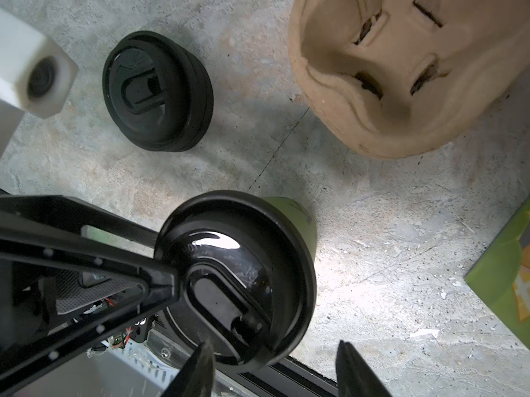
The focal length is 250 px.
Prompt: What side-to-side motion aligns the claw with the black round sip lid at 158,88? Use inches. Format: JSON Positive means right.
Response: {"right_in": -3.5}

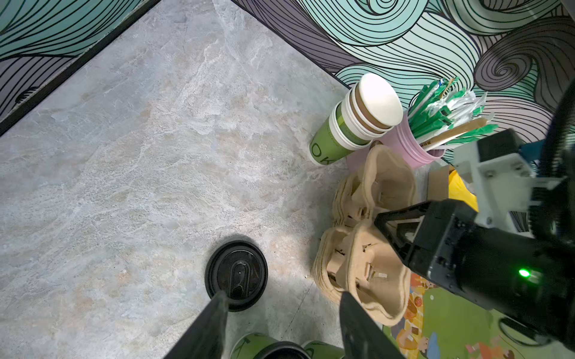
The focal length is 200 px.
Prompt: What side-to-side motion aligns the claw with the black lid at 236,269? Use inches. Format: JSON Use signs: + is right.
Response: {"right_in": -2.5}

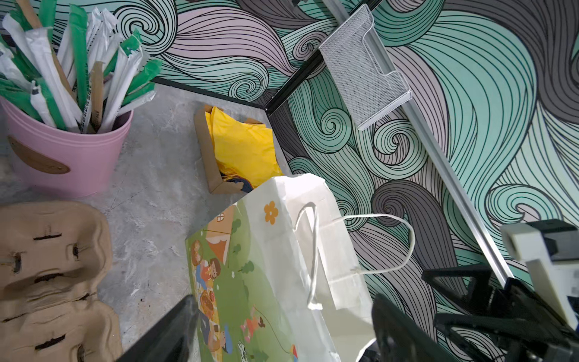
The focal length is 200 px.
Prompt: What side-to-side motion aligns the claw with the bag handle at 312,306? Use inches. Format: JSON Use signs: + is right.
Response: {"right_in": 1.1}

